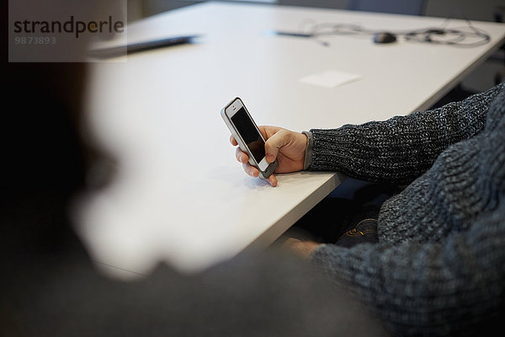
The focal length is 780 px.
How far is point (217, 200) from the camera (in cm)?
110.0
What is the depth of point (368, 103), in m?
1.427
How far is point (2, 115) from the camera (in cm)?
73.2
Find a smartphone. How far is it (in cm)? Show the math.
Position in the image: (247, 136)
Edges: (229, 103), (269, 175)
Size in pixels = √((269 - 229)² + (175 - 103)²) = 82 px
True size ≈ 12.3 cm
Distance from the camera = focal length × true size / size in pixels = 780 × 12.3 / 82 = 117.0 cm
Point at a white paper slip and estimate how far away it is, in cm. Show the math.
Position in the image: (331, 78)
Edges: (300, 80), (362, 77)
Size in pixels = √((362 - 300)² + (80 - 77)²) = 62 px
True size ≈ 12.5 cm
Distance from the camera = focal length × true size / size in pixels = 780 × 12.5 / 62 = 157.3 cm
